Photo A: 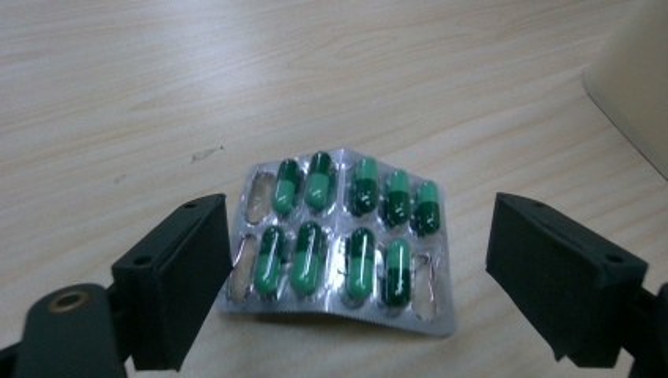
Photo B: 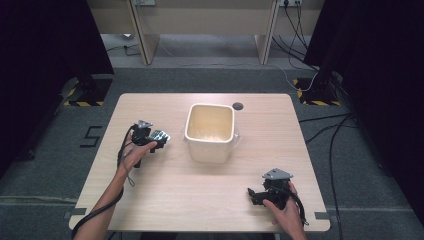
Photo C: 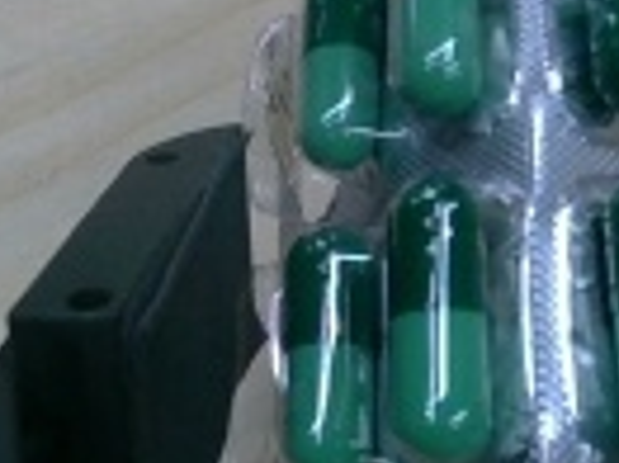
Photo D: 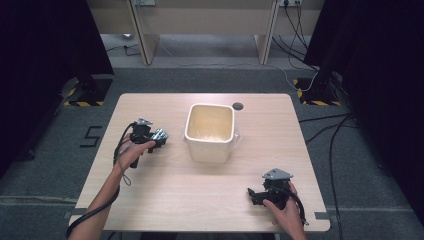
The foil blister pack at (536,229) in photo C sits 84 mm from the camera.
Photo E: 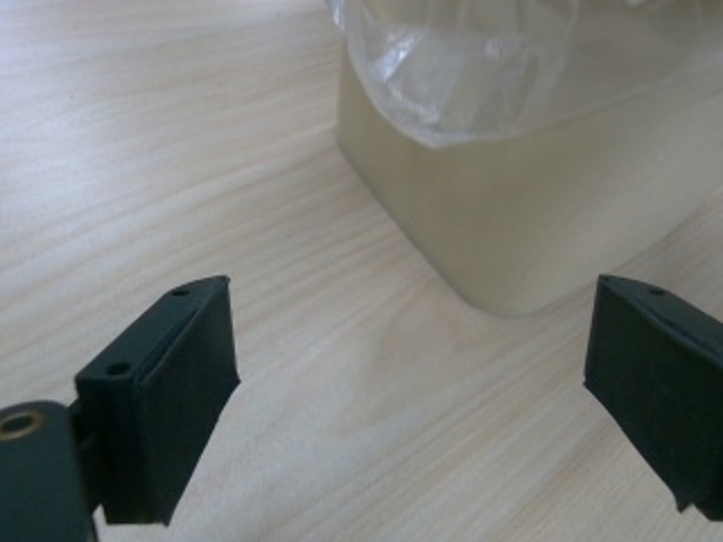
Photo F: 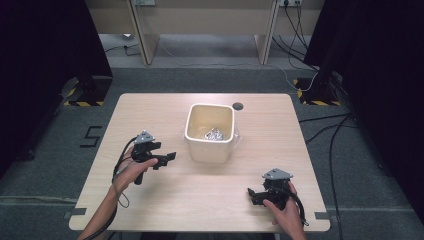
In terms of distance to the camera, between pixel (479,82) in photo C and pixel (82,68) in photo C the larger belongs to pixel (82,68) in photo C.
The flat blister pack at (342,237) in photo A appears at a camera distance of 104 mm.
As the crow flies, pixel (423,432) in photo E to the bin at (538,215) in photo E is 82 mm.
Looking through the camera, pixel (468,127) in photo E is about 132 mm away.
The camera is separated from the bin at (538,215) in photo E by 155 mm.
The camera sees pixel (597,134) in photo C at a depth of 87 mm.
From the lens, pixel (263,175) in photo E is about 229 mm away.
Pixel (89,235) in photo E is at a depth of 195 mm.
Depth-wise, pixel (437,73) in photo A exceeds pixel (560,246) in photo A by 100 mm.
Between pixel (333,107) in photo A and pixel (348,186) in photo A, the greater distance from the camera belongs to pixel (333,107) in photo A.
